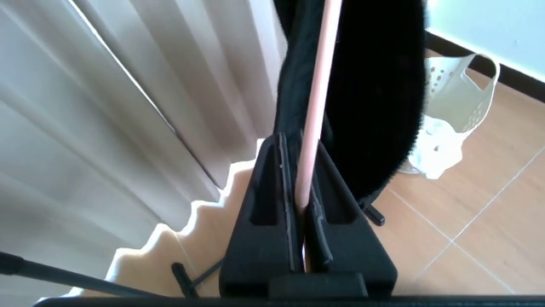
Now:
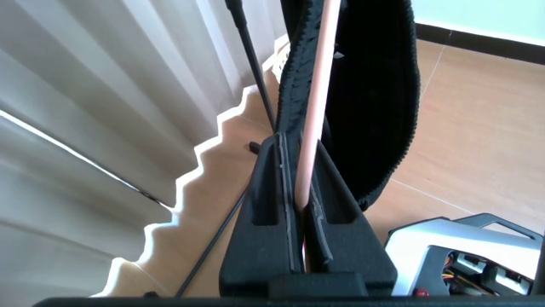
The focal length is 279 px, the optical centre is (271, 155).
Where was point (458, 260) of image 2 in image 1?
out of view
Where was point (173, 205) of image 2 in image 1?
[222, 188]
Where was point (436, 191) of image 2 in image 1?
[510, 279]
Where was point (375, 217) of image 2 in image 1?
[426, 279]
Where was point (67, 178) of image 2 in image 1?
[147, 138]
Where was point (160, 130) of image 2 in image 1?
[237, 117]
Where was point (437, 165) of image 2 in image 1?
[520, 249]
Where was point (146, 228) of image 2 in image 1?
[193, 202]
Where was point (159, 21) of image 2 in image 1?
[272, 16]
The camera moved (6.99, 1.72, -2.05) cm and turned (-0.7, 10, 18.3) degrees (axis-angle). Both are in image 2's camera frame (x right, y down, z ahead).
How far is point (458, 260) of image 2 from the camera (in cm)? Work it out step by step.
Same point in image 1: out of view, so can't triangulate
Depth by eye ≈ 80.4 cm
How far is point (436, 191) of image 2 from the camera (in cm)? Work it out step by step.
Same point in image 1: (510, 279)
Lens distortion: small
Corrected for the turn = (510, 279) rotated by (0.7, -10, -18.3) degrees = (457, 196)
Parallax in x = 457 - 436 = 21 px
Pixels from centre = 457 - 271 = 186 px
Depth = (focal length · move right - pixels from centre · move ahead) / parallax = (279 · 6.99 - 186 · (-2.05)) / 21 = (1950.21 - (-381.3)) / 21 = 2331.51 / 21 = 111.0 cm
